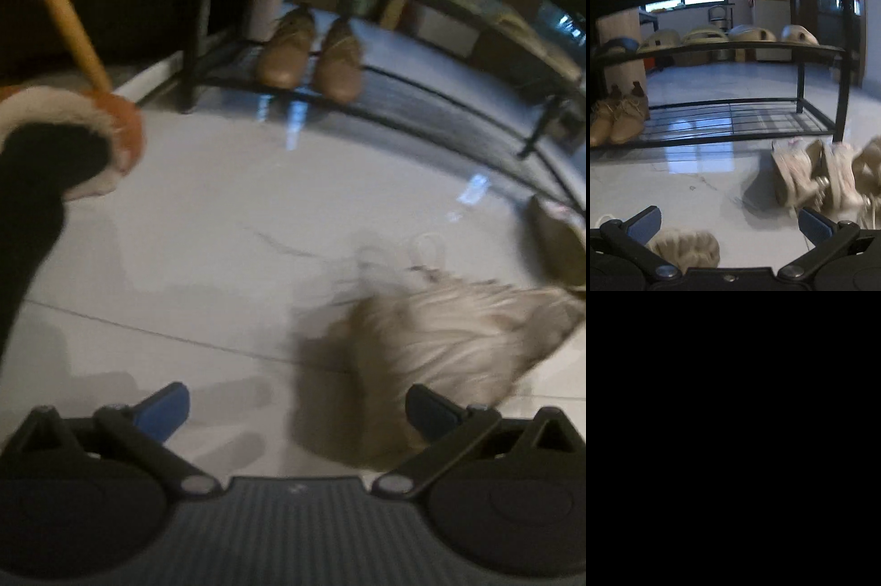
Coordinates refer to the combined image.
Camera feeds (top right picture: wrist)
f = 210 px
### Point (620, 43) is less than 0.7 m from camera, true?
yes

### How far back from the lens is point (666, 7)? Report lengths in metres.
Around 2.629 m.

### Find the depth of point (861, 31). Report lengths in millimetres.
Around 1071 mm.

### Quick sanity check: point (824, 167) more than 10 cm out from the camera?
yes

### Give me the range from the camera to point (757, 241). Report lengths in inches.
Depth: 11.2 in.

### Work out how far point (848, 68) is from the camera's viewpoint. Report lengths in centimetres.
41.5 cm.

